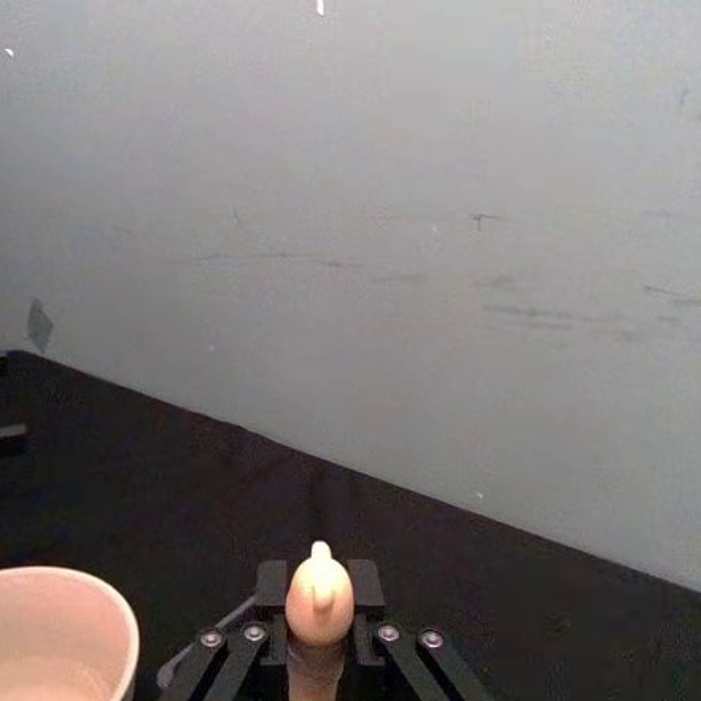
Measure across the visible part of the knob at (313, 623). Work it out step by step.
True span ≈ 1.4 cm
Edges: (288, 623), (352, 623)
Span in pixels = 352 − 288 = 64 px
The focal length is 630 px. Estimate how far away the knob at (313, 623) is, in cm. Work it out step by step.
Depth = focal length × true span / span in pixels = 630 × 1.4 / 64 = 13.8 cm
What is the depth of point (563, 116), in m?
0.362
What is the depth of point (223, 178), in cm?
54.7
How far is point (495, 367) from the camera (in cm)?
44.1
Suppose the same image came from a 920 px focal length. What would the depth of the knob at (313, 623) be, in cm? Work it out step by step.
Depth = focal length × true span / span in pixels = 920 × 1.4 / 64 = 20.1 cm
